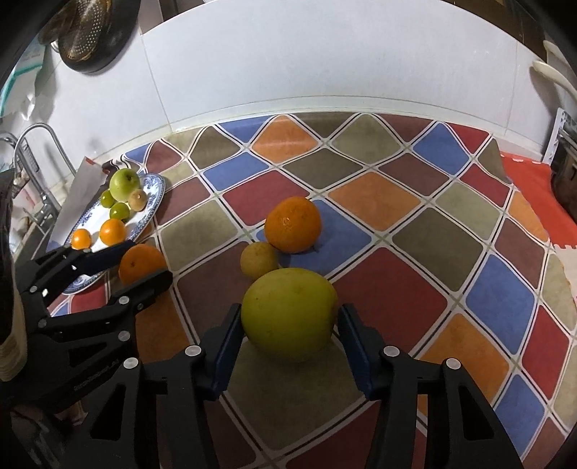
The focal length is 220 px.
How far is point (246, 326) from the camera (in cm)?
10.1
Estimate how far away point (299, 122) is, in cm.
25.4
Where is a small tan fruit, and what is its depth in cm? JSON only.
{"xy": [137, 201], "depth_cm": 22.2}
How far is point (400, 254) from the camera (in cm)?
15.2
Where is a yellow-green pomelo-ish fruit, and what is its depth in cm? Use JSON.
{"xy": [289, 308], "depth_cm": 9.2}
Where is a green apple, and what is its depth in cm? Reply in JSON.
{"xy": [125, 181], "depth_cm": 23.5}
